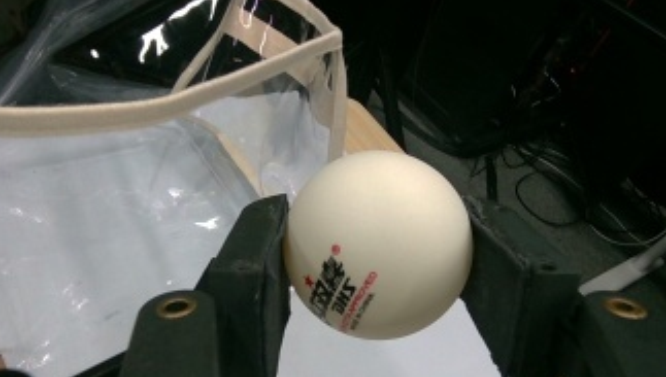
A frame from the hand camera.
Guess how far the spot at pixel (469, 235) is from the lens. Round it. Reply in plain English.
The estimated depth of the spot at pixel (469, 235) from the camera is 9 cm.

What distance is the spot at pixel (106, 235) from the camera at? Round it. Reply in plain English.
Along the camera's viewing axis, the spot at pixel (106, 235) is 36 cm out.

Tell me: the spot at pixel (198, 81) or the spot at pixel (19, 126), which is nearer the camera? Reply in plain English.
Of the spot at pixel (19, 126) and the spot at pixel (198, 81), the one nearer the lens is the spot at pixel (19, 126).

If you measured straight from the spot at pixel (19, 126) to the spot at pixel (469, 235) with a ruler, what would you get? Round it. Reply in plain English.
The segment joining the spot at pixel (19, 126) and the spot at pixel (469, 235) has a length of 14 cm.

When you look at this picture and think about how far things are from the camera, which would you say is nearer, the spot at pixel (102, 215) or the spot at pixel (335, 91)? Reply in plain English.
In this photo, of the spot at pixel (102, 215) and the spot at pixel (335, 91), the one closer to the camera is the spot at pixel (335, 91).

